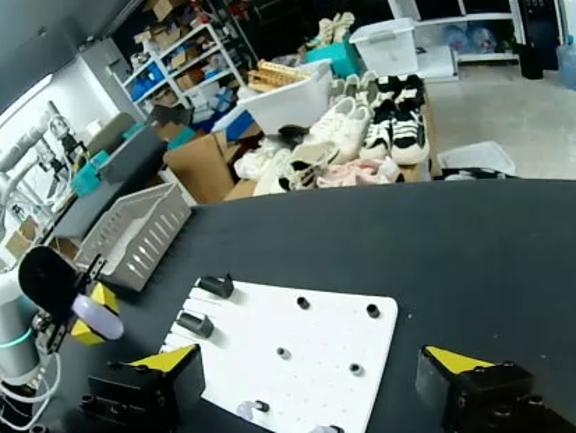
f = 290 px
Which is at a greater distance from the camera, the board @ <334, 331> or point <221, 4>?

Point <221, 4>

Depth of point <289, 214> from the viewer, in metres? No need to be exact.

About 0.46m

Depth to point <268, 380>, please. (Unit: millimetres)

About 264mm

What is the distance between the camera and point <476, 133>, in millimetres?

About 1556mm

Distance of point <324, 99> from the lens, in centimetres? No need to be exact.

About 120cm

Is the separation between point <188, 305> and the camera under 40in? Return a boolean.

True

